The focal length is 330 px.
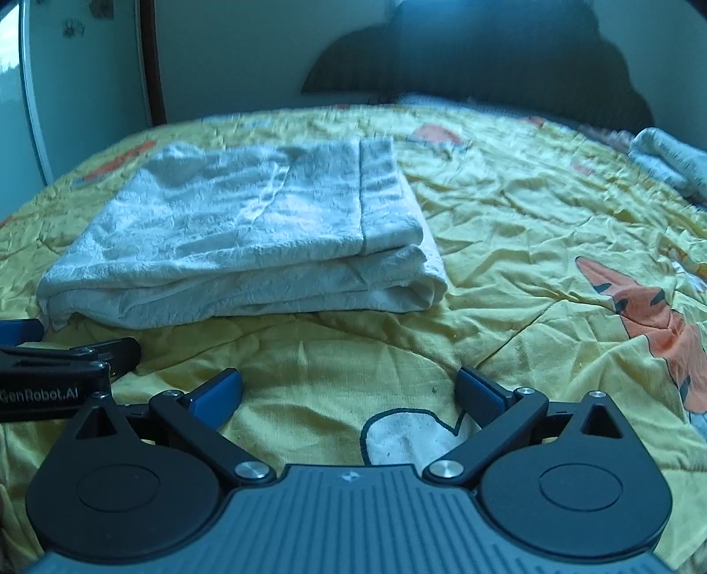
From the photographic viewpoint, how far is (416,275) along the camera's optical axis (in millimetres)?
170

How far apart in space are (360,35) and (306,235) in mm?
1451

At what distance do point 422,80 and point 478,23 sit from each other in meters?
0.42

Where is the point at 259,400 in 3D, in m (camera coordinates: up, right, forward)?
(-0.047, -0.039, 0.136)

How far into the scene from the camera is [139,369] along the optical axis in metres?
0.14

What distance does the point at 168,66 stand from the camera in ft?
3.83

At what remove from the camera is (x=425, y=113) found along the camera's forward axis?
0.67 m

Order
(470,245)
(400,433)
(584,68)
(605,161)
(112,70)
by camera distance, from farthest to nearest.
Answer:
(584,68) > (112,70) > (605,161) > (470,245) > (400,433)

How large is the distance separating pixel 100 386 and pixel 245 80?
5.322ft

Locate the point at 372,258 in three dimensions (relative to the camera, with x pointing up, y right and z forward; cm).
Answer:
(1.8, 1.2, 17.0)

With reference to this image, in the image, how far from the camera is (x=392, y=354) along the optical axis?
0.506 ft

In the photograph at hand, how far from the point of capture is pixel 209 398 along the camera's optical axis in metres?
0.10

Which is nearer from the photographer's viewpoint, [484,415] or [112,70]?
[484,415]

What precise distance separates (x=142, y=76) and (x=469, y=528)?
185.7 cm

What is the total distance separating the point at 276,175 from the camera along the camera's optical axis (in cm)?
27.5

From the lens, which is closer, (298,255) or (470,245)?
(298,255)

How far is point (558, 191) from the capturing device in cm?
32.3
